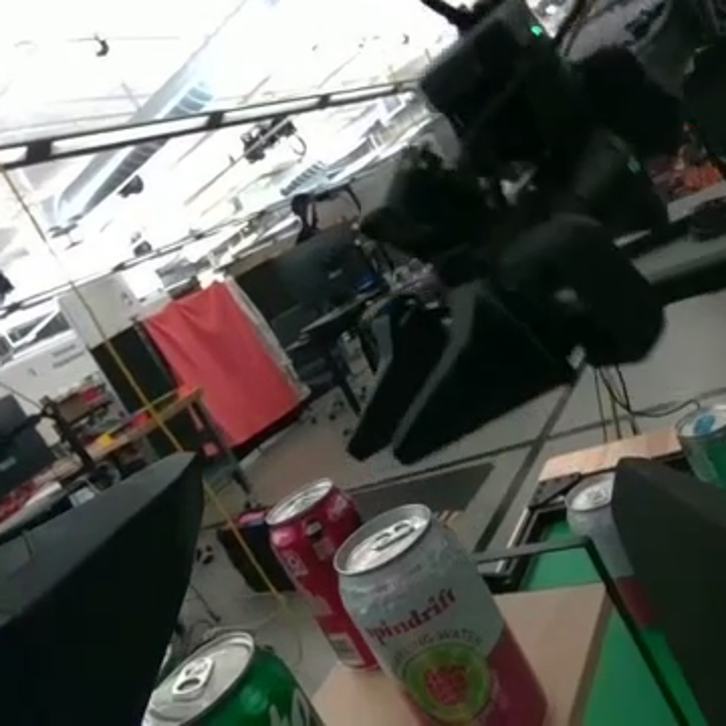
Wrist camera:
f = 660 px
> If the robot pushed the pale can at (414,591) sideways toward the green can at (230,686), would it push to the left or right, as seen by the camera?
Options: right | left
left
> If a cloth is pulled across the picture starting from the left edge, which gets covered first: the pale can at (414,591) or the green can at (230,686)?
Options: the green can | the pale can
the green can
> Would an on-camera flash light the green can at (230,686) more strongly than the red cola can at (315,521)?
Options: yes | no
yes
